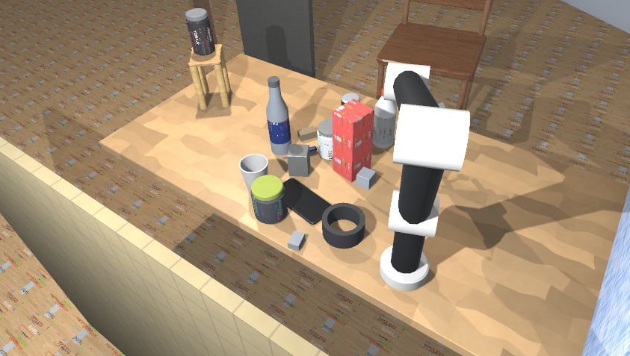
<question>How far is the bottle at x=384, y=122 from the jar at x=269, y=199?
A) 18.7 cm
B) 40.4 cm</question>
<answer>B) 40.4 cm</answer>
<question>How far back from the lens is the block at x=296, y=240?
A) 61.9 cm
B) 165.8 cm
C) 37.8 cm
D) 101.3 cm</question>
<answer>D) 101.3 cm</answer>
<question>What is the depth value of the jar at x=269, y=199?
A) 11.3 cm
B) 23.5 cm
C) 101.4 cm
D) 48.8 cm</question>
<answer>C) 101.4 cm</answer>
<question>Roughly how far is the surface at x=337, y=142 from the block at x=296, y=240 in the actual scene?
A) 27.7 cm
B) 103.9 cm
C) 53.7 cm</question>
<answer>A) 27.7 cm</answer>
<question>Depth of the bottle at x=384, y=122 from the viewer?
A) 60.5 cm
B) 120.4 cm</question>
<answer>B) 120.4 cm</answer>
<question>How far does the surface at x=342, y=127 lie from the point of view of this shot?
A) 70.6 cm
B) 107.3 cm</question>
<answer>B) 107.3 cm</answer>
